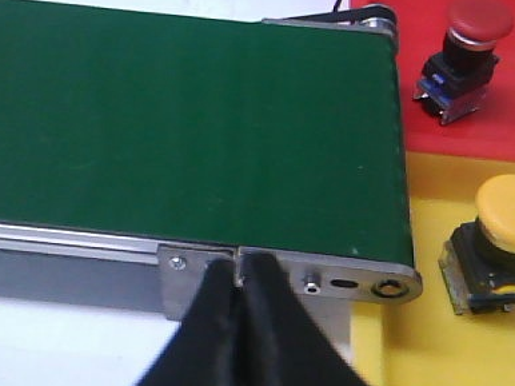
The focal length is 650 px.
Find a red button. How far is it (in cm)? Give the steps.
Pixel: (482, 18)
Opposite edges: (448, 18), (512, 18)
Size in the image = 512 - 448 = 64 px
True size ≈ 3.5 cm
Distance = focal length * true size / size in the image = 650 * 3.5 / 64 = 35.5 cm
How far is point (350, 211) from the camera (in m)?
0.292
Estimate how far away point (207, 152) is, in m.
0.312
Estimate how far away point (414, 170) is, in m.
0.372
